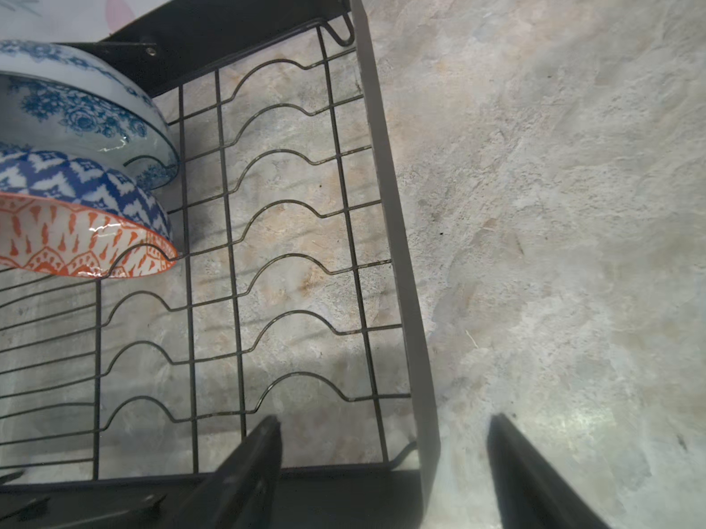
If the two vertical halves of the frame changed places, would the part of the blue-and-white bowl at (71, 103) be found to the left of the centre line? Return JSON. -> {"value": "no"}
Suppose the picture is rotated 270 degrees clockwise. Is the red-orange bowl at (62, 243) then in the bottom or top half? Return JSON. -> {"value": "bottom"}
